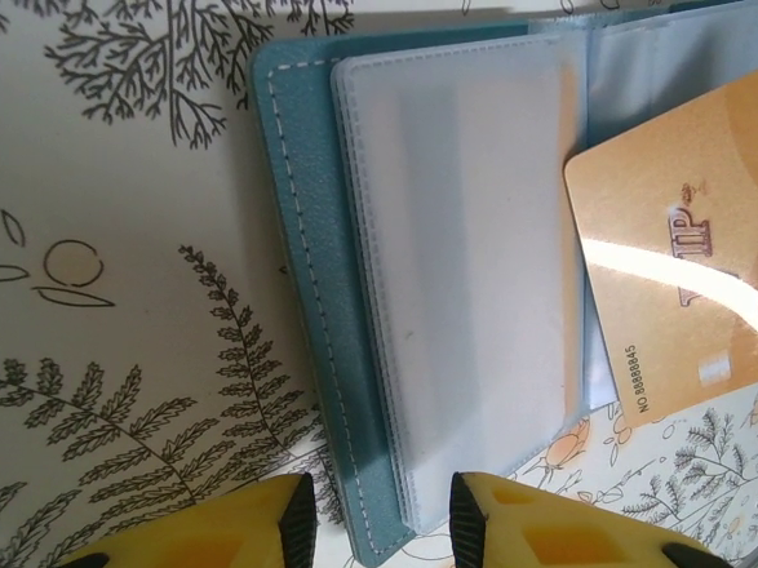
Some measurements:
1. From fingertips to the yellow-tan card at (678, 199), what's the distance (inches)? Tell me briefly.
Straight-line range from the fingertips to the yellow-tan card at (678, 199): 3.7 inches.
